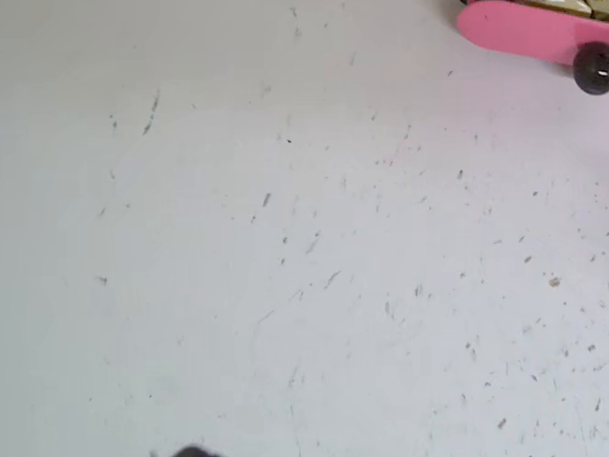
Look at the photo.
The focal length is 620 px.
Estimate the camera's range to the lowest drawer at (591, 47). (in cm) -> 33.5 centimeters from the camera.
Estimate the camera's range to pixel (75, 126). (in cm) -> 39.1 centimeters from the camera.
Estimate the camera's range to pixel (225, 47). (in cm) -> 39.6 centimeters from the camera.
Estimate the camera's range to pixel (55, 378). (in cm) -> 36.3 centimeters from the camera.
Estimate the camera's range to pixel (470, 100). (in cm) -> 37.5 centimeters from the camera.
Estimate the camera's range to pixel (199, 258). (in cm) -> 36.9 centimeters from the camera.
